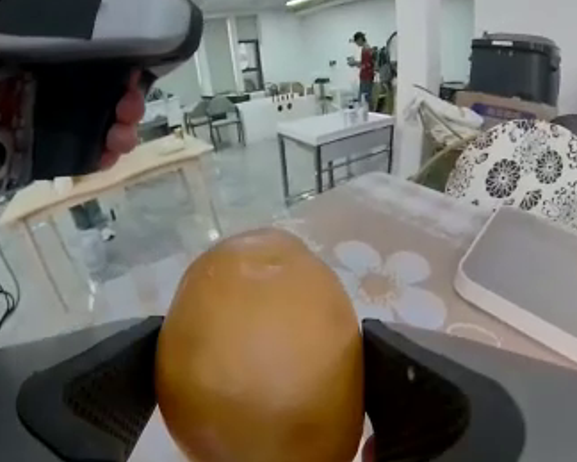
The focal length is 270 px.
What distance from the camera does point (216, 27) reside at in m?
4.014

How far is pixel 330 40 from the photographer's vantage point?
14.403 feet

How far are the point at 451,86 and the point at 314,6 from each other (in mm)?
3372

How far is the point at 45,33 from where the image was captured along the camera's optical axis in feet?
0.169

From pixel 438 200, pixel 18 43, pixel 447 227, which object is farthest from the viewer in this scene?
pixel 438 200

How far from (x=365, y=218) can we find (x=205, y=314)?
0.423 m

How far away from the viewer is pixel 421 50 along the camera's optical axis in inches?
57.22

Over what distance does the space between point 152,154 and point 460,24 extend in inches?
186.04

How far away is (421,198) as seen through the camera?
1.637 ft

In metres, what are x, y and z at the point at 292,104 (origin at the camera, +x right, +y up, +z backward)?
(0.111, 2.113, -4.205)

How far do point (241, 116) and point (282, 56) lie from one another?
76.86 inches

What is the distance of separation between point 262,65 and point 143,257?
4.517 metres

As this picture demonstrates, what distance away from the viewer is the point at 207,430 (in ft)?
0.206

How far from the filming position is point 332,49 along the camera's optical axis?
4475mm

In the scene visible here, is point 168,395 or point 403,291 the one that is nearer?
point 168,395

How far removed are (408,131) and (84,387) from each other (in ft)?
6.826

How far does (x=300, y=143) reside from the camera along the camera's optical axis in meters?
1.579

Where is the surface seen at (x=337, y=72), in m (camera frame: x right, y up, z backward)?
(1.027, 3.043, -4.683)

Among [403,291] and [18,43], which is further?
[403,291]

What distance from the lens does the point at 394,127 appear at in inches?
66.34

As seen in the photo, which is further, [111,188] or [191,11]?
[111,188]

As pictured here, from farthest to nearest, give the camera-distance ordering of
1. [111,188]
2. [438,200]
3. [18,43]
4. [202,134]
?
[202,134] → [111,188] → [438,200] → [18,43]

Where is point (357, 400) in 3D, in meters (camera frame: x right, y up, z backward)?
(0.021, -0.051, -0.076)
